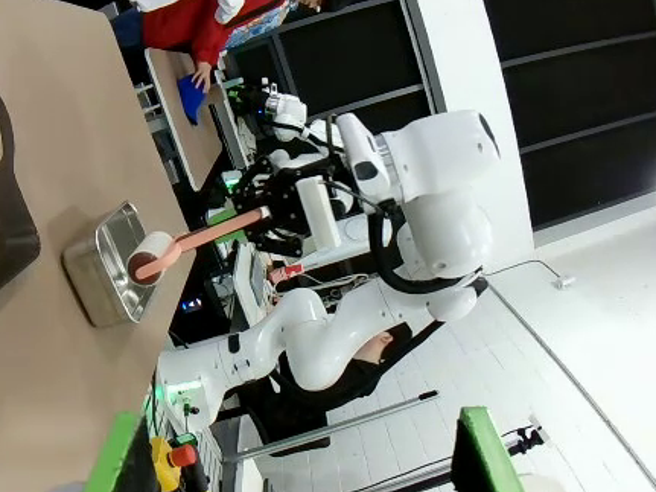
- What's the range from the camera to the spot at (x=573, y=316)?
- 13.3 ft
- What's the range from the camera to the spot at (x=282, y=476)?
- 11.4 ft
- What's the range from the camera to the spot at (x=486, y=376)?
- 12.5 ft
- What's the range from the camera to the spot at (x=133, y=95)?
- 3.7 ft
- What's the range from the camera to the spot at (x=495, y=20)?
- 14.8 ft
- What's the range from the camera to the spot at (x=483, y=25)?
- 14.6 ft
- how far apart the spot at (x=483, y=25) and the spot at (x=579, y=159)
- 5.4 ft
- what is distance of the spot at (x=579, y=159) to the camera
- 16.6 ft
